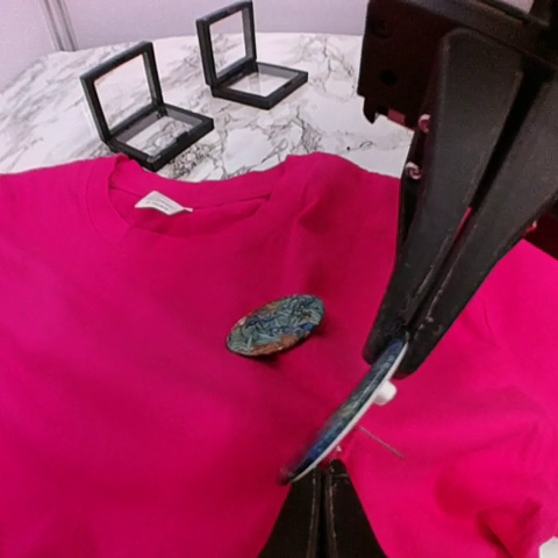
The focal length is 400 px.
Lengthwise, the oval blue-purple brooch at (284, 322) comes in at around 4.9cm.
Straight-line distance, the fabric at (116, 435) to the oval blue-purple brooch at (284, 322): 9.7cm.
